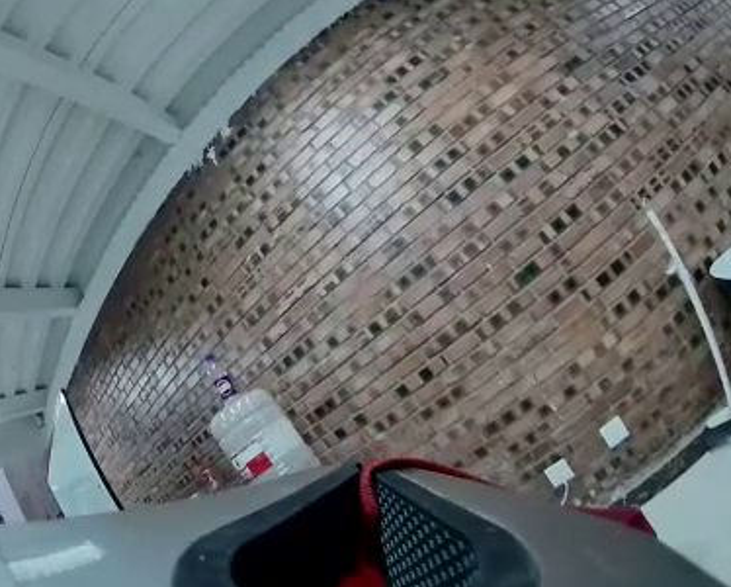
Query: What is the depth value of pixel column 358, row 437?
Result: Maybe 1.062 meters.
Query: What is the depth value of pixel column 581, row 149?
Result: Maybe 0.865 meters.
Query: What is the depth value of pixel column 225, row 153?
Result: Maybe 1.285 meters.
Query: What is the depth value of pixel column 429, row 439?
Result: Maybe 0.987 meters.
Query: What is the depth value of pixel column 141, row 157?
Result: Maybe 1.503 meters.
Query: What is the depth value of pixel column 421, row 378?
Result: Maybe 1.003 meters.
